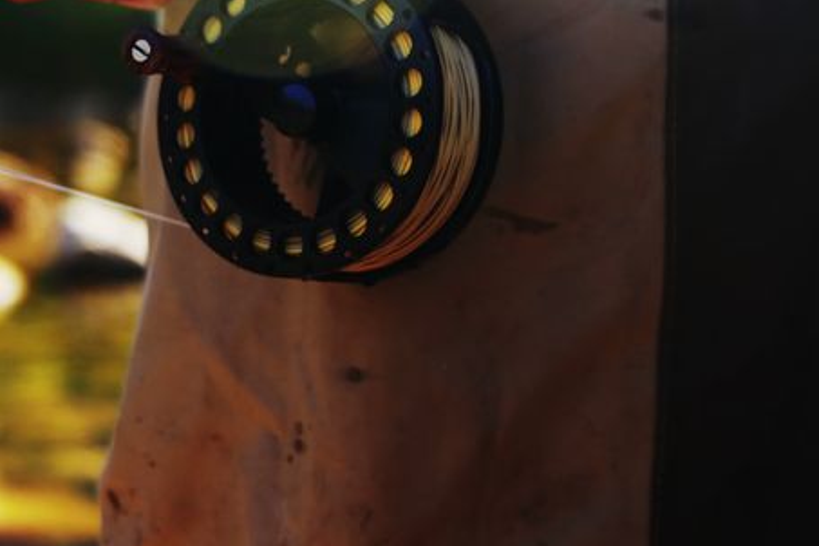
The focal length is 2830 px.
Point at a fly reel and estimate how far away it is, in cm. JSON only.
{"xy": [322, 116], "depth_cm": 76.1}
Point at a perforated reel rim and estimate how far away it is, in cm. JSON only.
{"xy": [232, 125], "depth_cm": 77.8}
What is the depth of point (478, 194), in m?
0.766
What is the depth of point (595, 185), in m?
0.769
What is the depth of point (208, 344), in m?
0.827
